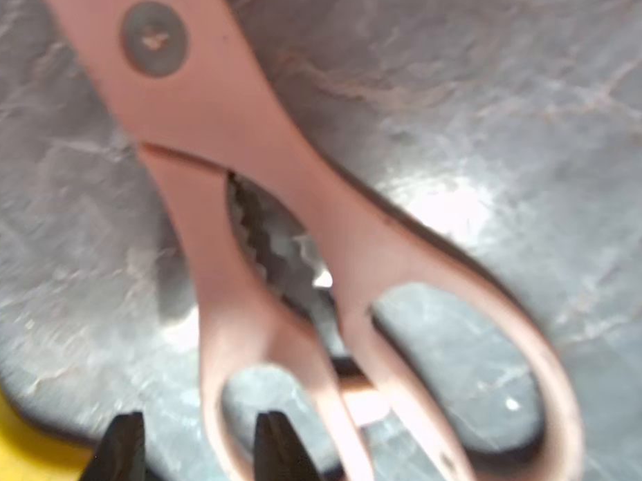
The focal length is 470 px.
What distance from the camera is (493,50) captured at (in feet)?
0.28

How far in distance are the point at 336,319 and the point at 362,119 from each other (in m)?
0.04

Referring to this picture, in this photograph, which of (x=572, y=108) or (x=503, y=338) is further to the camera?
(x=503, y=338)

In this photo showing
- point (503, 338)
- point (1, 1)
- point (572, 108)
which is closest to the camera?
point (1, 1)

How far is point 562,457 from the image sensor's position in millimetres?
120

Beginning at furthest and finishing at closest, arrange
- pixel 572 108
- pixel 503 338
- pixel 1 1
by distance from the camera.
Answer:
pixel 503 338 → pixel 572 108 → pixel 1 1

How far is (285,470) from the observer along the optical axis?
0.08 meters

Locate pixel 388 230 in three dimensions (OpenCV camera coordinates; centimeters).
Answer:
(1.1, -0.2, 9.2)

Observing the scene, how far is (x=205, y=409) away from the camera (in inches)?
4.26

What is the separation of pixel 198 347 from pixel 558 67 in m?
0.08

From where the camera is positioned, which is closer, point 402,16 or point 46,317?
point 402,16

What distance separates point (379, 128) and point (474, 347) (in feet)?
0.17

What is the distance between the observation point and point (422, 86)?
0.09m

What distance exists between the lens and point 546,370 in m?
0.11

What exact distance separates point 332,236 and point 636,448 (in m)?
0.09

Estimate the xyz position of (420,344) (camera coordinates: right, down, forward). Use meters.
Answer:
(0.019, 0.020, 0.114)

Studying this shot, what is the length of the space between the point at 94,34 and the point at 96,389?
0.282ft

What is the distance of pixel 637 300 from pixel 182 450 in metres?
0.11

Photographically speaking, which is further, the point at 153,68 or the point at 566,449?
the point at 566,449

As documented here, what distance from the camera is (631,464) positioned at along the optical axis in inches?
5.23

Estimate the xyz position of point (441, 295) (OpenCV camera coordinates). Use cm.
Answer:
(2.3, 1.0, 10.8)

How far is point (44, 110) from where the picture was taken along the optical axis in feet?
0.27

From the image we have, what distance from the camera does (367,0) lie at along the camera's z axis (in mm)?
80
